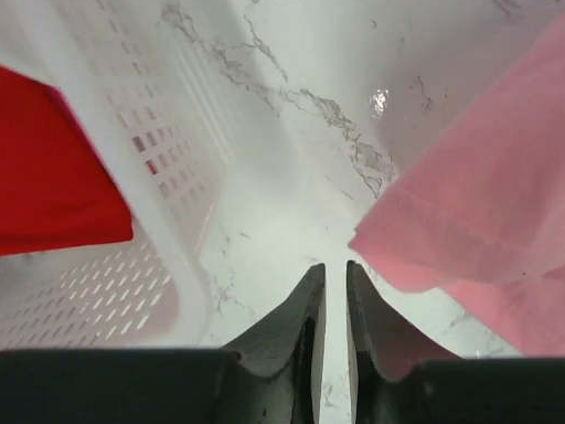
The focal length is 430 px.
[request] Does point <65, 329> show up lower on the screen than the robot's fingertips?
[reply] yes
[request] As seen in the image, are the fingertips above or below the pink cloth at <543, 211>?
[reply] below
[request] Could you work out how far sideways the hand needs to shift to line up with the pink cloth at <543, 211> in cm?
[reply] 10.3 centimetres to the right
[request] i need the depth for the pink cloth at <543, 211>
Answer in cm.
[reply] 21.4 centimetres
